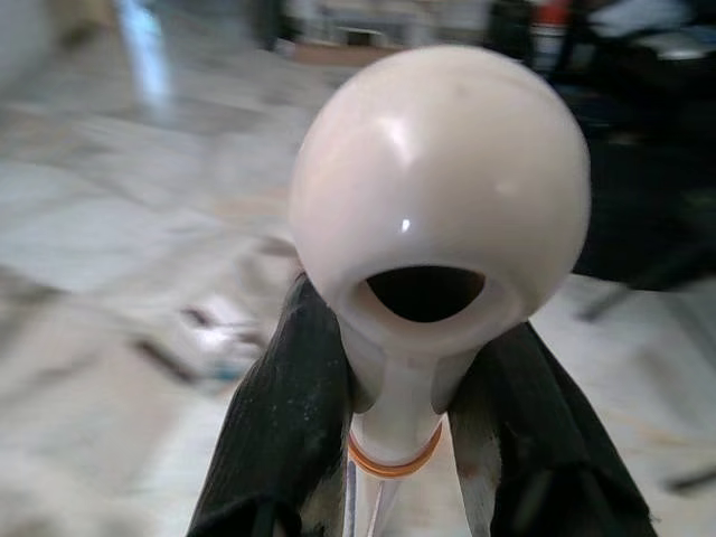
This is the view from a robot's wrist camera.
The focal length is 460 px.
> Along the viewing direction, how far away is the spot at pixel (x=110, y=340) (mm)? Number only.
889
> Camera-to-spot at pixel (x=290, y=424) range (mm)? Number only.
57
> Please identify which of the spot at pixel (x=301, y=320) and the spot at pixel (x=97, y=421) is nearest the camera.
spot at pixel (x=301, y=320)
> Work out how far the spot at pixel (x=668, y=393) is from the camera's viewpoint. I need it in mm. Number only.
912
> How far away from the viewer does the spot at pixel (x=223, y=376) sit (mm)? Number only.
850
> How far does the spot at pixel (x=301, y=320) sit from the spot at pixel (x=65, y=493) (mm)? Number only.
919
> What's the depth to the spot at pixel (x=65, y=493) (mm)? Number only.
759
